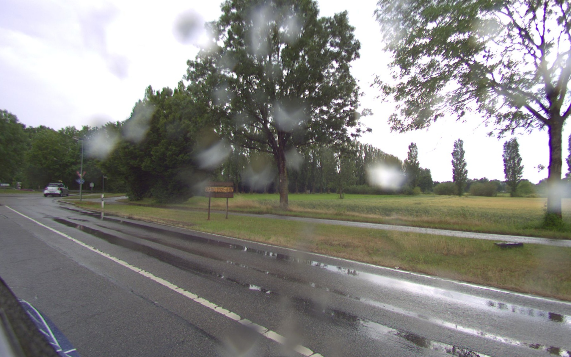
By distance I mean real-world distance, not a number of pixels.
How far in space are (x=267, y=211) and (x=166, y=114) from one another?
537 inches

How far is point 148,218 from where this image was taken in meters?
14.3

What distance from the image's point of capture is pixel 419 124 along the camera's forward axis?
11.0 meters

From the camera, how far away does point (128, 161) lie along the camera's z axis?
25.4 meters

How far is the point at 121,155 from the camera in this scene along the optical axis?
25093mm

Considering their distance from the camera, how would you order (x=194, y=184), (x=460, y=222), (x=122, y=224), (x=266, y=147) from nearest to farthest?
(x=122, y=224) < (x=460, y=222) < (x=266, y=147) < (x=194, y=184)

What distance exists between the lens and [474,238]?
9247 mm

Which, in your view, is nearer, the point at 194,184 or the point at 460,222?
the point at 460,222

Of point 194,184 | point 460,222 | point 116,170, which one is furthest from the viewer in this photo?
point 116,170

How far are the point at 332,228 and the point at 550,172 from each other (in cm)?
898

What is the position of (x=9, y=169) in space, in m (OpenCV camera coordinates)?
(-35.90, -1.07, 39.22)

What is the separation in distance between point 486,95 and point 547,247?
4221 millimetres

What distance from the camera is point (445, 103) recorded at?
969 centimetres

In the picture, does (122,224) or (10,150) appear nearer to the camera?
(122,224)

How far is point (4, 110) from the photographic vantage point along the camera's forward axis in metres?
38.9

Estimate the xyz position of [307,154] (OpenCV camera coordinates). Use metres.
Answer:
(2.02, -1.72, 23.06)

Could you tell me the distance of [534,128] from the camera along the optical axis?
16150 millimetres

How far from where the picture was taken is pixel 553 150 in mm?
11701

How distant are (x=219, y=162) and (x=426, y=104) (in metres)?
19.8

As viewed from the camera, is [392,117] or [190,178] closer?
[392,117]

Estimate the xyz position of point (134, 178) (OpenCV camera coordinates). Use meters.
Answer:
(-14.06, 0.08, 28.39)

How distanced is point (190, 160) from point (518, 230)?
74.7ft

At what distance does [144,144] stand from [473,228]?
23.9 meters
